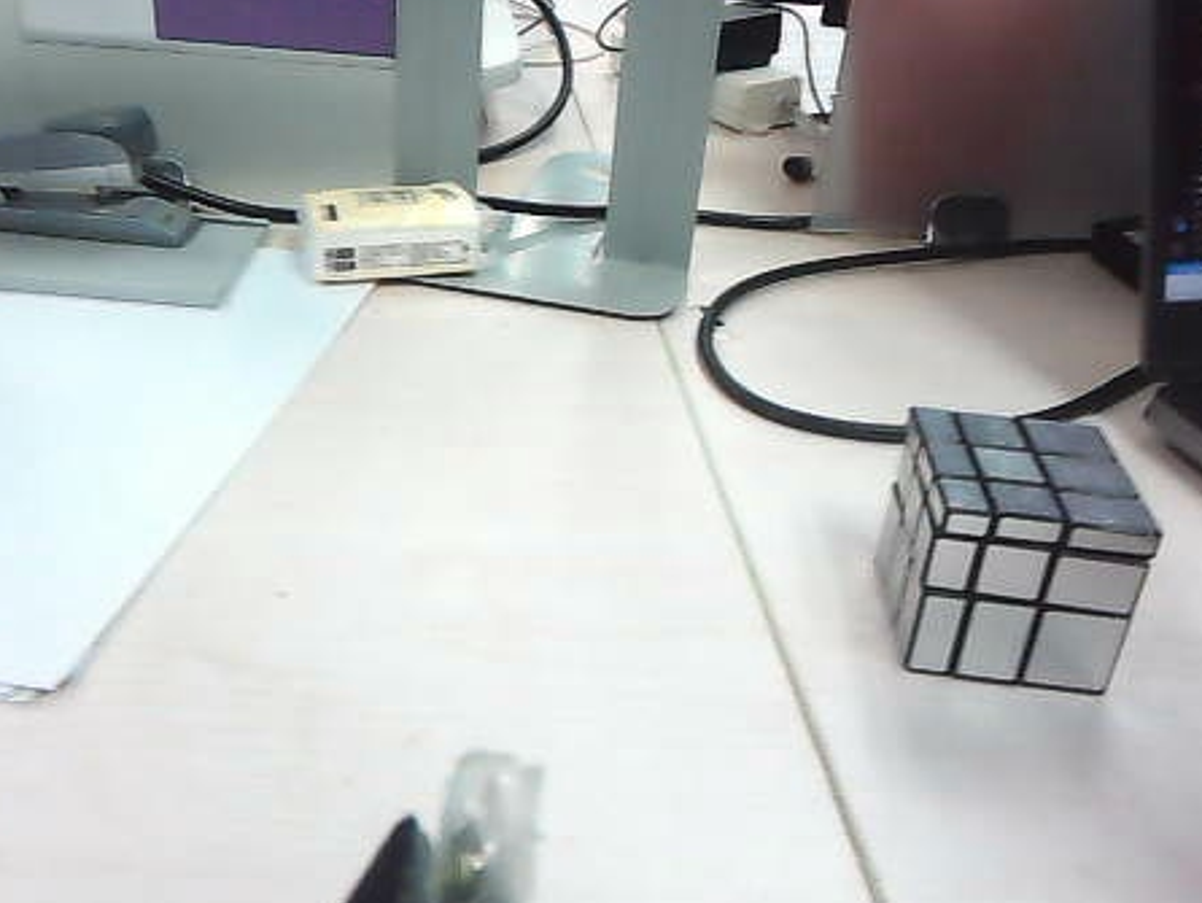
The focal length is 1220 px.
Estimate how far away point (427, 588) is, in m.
0.369
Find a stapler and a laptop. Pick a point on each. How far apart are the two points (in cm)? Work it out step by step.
Stapler: at (66, 179), depth: about 55.7 cm
Laptop: at (995, 57), depth: about 61.0 cm
Gap across the image: about 44.6 cm
Depth gap = 61.0 - 55.7 = 5.3 cm
Total distance = sqrt(gap across the image^2 + depth gap^2) = sqrt(44.6^2 + 5.3^2) = 44.9 cm
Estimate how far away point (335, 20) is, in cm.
57.3
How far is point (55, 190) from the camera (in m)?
0.561
